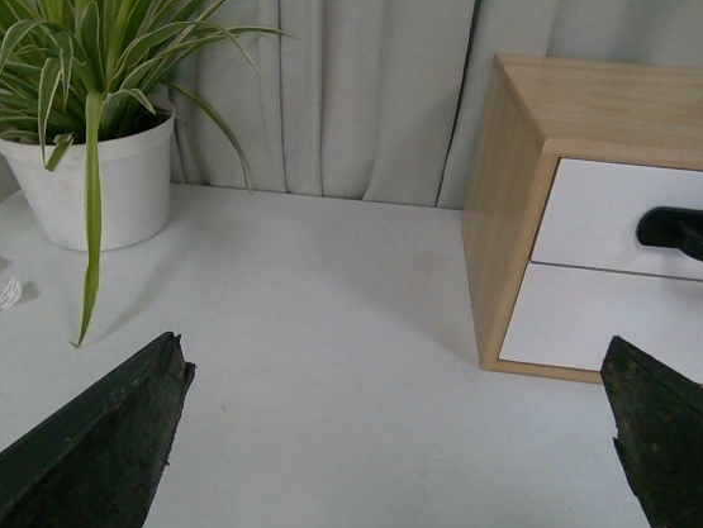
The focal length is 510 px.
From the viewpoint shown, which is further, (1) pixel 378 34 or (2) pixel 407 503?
(1) pixel 378 34

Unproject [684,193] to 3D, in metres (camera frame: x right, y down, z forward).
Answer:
(0.214, -0.046, 0.326)

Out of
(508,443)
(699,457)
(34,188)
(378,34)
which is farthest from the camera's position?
(378,34)

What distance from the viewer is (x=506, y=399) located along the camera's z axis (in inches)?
16.12

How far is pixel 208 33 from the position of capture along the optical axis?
53.7cm

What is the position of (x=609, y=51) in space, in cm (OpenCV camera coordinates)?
(27.8, -22.9, 54.2)

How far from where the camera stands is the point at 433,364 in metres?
0.440

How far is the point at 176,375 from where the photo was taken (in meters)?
0.093

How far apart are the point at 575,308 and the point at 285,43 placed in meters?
0.404

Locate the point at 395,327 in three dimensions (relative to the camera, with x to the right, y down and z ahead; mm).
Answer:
(42, 59, 478)

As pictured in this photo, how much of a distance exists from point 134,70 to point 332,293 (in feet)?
0.894

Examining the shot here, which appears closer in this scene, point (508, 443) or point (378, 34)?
point (508, 443)

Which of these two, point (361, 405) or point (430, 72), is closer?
point (361, 405)

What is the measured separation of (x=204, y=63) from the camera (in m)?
0.578

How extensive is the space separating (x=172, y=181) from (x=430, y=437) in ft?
1.648

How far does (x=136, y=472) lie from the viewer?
81mm

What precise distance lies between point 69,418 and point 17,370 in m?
0.410

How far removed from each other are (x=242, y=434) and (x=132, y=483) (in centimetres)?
30.7

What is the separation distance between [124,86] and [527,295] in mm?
372

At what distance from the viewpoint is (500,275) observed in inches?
15.62

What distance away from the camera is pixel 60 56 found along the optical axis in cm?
33.7

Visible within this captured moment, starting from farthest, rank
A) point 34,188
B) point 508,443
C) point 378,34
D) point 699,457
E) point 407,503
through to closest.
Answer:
point 378,34 > point 34,188 > point 508,443 > point 407,503 > point 699,457

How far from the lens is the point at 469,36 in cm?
53.2
